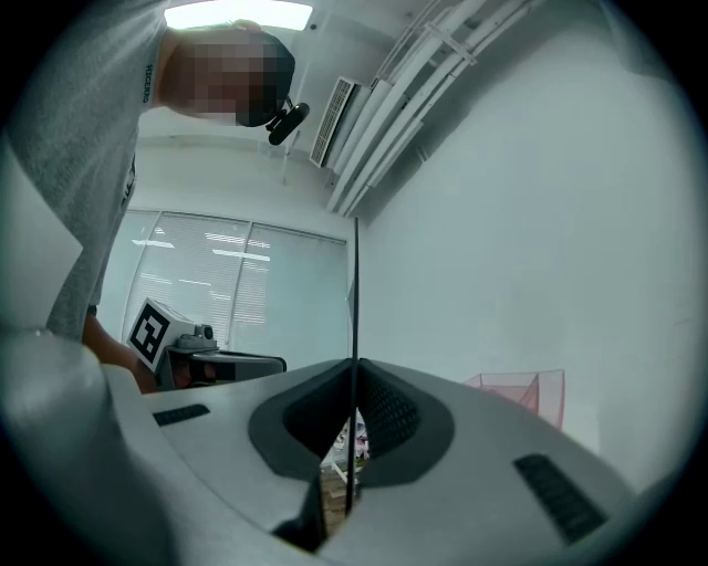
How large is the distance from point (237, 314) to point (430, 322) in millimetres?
1428

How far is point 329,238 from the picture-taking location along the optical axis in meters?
1.699

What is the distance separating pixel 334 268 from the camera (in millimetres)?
1647

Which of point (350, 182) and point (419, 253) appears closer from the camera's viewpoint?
point (419, 253)

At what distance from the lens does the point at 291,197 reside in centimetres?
166.0

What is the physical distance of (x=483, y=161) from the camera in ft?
2.288

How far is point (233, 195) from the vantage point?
138.6 cm

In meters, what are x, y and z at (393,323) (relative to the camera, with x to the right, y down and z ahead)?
(0.321, 0.361, 1.328)

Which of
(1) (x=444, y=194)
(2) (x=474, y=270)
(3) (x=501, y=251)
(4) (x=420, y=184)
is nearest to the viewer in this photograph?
(3) (x=501, y=251)

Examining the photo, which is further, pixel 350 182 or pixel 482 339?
pixel 350 182

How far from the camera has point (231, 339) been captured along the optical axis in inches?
43.03

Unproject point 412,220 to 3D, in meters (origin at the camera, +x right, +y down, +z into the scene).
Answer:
(0.466, -0.474, 1.263)

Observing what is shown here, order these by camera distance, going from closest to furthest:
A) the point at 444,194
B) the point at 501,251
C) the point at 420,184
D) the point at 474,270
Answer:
the point at 501,251, the point at 474,270, the point at 444,194, the point at 420,184

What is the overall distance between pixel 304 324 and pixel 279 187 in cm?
148.8

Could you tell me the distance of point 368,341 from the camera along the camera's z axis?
161.1cm

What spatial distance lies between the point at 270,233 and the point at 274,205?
1.161 ft

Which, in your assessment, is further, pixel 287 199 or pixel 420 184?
pixel 287 199

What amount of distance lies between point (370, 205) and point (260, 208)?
4.104 ft

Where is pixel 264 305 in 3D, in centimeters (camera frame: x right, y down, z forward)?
(-73.6, 21.7, 128.0)

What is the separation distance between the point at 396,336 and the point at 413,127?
1625 mm

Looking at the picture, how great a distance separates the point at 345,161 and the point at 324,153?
206 millimetres

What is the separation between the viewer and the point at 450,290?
0.894 m

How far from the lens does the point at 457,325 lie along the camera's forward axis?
0.815 meters
